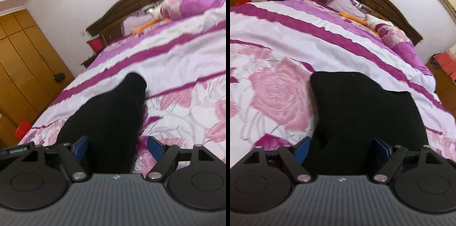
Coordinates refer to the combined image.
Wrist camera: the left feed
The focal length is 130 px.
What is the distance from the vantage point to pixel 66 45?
2218mm

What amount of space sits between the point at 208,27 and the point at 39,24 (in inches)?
118.36

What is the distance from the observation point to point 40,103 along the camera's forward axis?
1.92 meters

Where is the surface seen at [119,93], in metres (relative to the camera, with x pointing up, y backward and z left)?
(0.033, -0.213, -0.011)

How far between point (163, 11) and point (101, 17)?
4.172 feet

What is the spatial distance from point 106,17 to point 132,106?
2062 mm

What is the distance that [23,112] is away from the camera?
1649 millimetres

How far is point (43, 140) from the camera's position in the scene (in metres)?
0.40

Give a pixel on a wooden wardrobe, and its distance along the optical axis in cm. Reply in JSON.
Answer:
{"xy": [11, 60], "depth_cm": 151.6}

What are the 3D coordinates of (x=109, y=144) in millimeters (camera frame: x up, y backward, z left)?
(-37, -151, 4)

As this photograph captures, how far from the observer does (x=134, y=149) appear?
169mm

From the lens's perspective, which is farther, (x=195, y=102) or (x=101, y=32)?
(x=101, y=32)

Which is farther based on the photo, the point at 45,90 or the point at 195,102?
the point at 45,90

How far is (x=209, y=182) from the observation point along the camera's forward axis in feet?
0.14

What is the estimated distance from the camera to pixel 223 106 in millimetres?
134

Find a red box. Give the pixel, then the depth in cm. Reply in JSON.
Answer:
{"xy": [22, 129], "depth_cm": 148.4}

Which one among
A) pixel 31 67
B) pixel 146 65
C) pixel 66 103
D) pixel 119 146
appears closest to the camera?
pixel 119 146

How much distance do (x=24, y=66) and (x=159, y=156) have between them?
2.41 m

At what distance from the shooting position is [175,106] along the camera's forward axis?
0.20 metres
